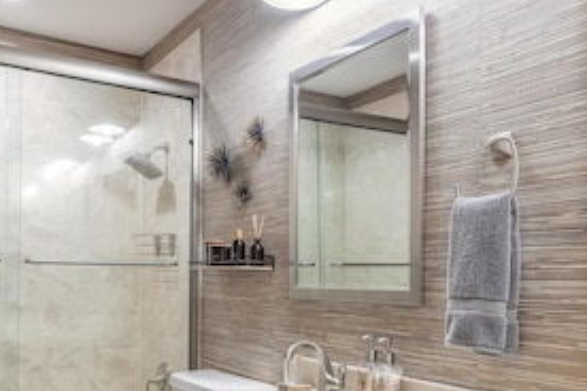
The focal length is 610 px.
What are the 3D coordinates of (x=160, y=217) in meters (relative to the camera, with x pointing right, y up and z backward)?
(-0.67, -0.13, -3.10)

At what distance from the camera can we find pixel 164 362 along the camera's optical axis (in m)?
2.92

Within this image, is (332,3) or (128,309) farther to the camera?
(128,309)

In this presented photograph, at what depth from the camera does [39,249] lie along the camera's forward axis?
2.99 meters

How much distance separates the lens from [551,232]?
133 cm

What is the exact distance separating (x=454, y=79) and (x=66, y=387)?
8.00 feet

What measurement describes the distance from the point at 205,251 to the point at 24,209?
3.03 ft

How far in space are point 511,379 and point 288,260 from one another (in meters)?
1.03

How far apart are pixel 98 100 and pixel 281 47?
3.47 ft

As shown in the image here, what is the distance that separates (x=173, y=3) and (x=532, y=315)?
2.30 m

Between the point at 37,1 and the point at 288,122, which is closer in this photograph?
the point at 288,122

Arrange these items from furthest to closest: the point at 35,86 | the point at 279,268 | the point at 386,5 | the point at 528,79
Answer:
the point at 35,86 → the point at 279,268 → the point at 386,5 → the point at 528,79

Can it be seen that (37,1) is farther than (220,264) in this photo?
Yes

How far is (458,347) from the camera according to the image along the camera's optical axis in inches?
59.0

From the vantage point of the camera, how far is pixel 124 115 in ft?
10.0

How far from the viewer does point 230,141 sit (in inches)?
107

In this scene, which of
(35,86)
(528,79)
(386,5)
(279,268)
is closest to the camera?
(528,79)

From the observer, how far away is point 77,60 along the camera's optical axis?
2.81 meters

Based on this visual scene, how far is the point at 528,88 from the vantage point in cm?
142

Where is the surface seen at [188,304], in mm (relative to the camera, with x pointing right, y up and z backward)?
(-503, -534, -2895)

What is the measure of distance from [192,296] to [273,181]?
83 centimetres

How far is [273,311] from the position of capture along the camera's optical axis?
2.30 meters

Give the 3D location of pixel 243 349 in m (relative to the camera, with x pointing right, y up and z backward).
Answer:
(-0.21, -0.64, -2.47)
